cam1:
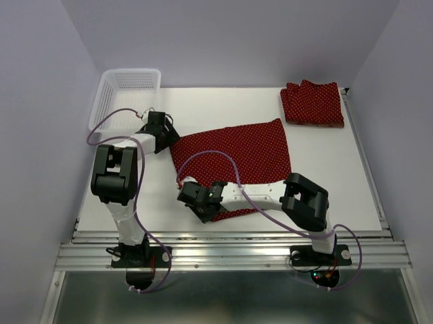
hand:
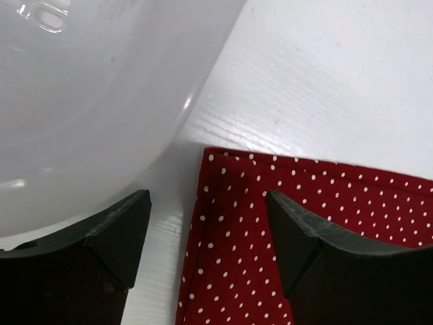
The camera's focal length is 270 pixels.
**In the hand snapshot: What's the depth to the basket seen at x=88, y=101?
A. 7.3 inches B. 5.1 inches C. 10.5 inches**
B.

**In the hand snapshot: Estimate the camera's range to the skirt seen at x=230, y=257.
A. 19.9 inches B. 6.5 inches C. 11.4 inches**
B.

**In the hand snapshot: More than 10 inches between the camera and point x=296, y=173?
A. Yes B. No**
B.

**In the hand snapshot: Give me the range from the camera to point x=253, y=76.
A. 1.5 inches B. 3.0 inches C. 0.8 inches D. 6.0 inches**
D.

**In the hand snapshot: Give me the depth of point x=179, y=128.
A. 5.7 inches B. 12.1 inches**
A.

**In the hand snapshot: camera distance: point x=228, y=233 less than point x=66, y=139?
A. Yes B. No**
B.

